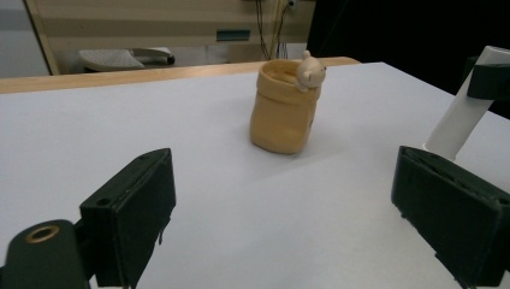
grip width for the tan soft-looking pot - 2.4 inches.
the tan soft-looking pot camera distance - 10.0 inches.
